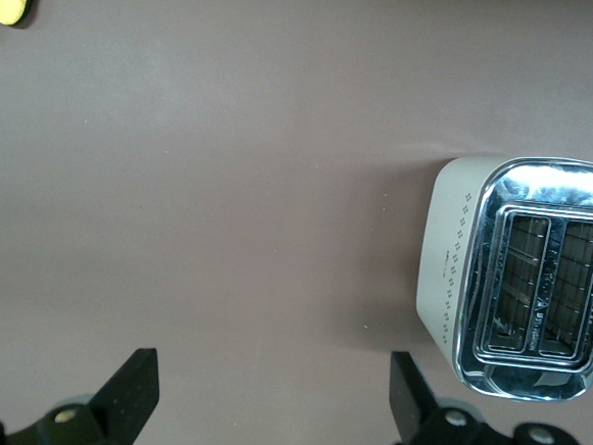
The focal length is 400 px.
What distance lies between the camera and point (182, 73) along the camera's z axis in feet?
1.774

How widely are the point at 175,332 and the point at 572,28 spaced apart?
70.0cm

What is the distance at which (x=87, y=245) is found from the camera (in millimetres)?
587

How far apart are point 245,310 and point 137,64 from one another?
0.381 metres

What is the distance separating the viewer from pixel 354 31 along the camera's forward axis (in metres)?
0.521

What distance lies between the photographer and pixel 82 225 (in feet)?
1.910

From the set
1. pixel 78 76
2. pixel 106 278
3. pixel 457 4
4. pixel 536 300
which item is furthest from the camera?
pixel 106 278

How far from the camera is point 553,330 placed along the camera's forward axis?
43.0 cm

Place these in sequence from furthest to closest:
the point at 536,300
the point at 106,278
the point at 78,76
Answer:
1. the point at 106,278
2. the point at 78,76
3. the point at 536,300

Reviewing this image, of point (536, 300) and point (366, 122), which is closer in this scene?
point (536, 300)

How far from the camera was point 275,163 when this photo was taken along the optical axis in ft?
1.819

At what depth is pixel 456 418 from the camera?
0.335ft

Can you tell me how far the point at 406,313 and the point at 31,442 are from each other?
536 millimetres

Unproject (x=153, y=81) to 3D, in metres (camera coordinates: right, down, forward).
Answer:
(-0.197, -0.196, 0.544)

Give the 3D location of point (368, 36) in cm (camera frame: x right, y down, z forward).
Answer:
(9.7, -25.0, 52.1)

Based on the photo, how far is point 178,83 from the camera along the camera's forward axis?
1.782 ft

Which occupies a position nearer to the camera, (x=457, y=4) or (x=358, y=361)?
(x=457, y=4)

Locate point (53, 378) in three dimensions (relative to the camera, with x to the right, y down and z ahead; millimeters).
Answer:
(-381, 244, 625)

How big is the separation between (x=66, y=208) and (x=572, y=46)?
2.421ft

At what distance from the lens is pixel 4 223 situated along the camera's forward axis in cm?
58.7

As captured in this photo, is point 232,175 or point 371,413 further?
point 371,413

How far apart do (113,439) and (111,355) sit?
56.4cm

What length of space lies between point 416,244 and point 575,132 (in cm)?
26.3
